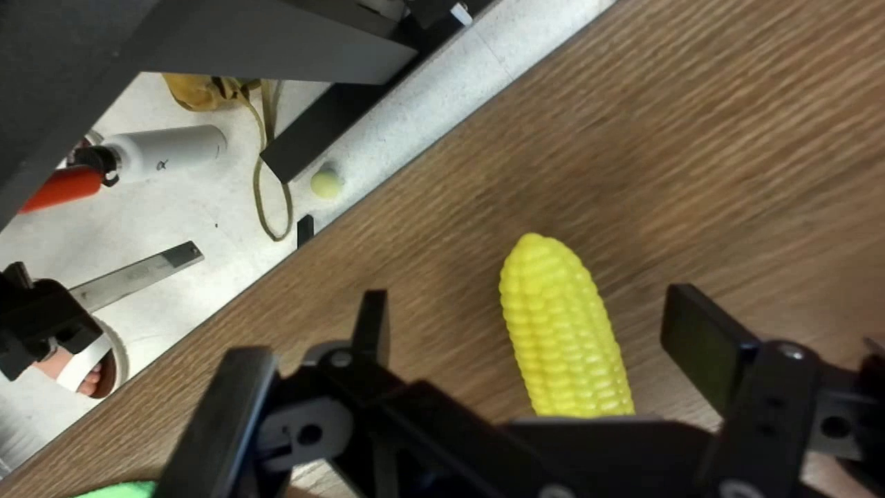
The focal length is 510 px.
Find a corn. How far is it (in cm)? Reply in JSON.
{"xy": [567, 348], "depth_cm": 18.5}
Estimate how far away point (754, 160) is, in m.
0.16
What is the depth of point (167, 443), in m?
0.25
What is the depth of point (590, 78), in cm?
16.6
